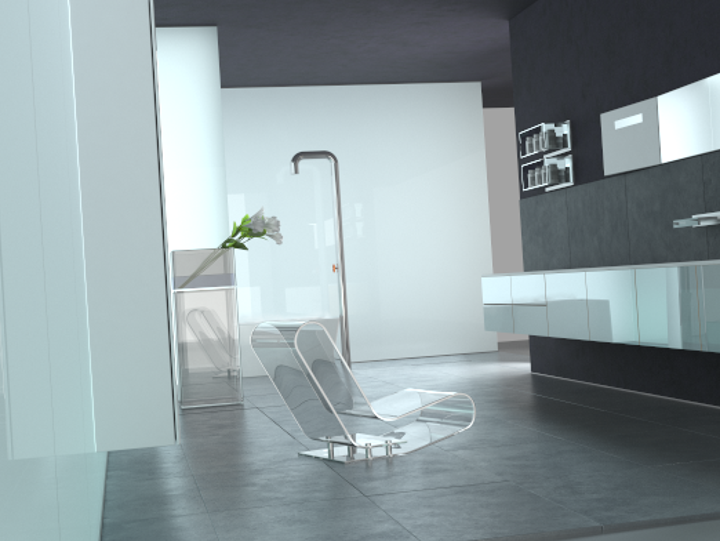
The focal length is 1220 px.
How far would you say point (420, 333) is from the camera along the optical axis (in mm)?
16770

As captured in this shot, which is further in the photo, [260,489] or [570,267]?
[570,267]

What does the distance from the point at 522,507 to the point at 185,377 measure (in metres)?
6.41

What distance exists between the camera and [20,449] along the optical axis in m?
1.88

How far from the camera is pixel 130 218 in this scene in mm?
5921

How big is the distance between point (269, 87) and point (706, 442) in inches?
409

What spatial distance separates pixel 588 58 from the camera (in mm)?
10957

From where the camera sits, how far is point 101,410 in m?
5.88

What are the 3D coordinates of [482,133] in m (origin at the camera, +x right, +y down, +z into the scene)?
(1.71, -1.92, 17.01)

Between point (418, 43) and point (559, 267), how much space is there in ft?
11.7

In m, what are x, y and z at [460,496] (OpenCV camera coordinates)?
(0.50, 1.11, 6.03)

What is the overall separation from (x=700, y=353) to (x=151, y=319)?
4.82 m

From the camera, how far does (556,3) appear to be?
1166 cm

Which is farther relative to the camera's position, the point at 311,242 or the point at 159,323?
the point at 311,242

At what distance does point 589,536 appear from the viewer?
16.5 ft

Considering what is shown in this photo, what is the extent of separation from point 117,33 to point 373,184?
35.6ft

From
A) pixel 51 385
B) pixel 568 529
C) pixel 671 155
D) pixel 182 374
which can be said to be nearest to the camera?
pixel 51 385

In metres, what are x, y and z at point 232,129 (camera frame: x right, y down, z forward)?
(-1.69, -1.88, 16.35)

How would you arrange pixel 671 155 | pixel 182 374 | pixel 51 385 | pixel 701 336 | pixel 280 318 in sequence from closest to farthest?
pixel 51 385 → pixel 701 336 → pixel 671 155 → pixel 182 374 → pixel 280 318

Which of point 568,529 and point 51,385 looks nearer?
point 51,385

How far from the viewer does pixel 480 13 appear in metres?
12.6

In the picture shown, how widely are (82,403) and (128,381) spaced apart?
1395mm

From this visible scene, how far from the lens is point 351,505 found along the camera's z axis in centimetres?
598
